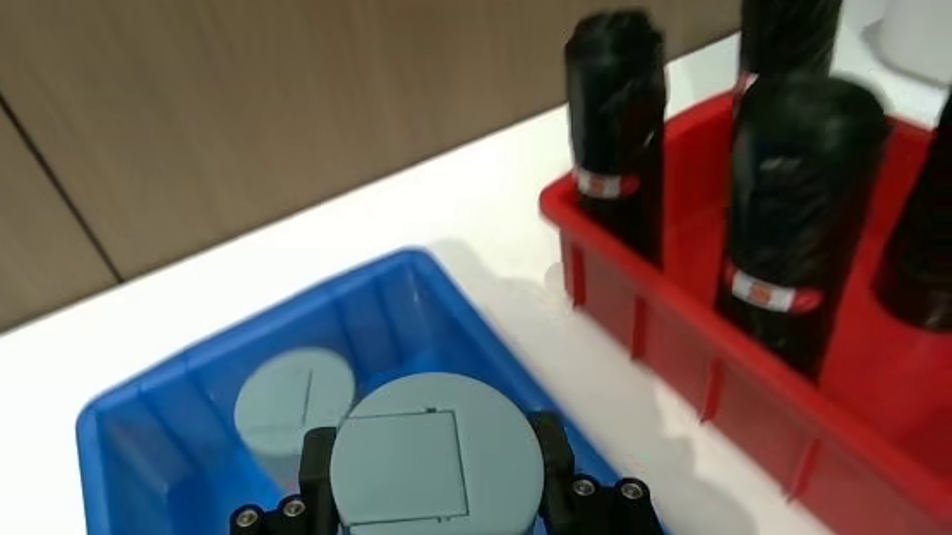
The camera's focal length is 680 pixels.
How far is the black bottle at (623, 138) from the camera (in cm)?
29.6
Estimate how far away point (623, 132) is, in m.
0.29
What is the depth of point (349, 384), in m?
0.26
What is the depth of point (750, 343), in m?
0.26
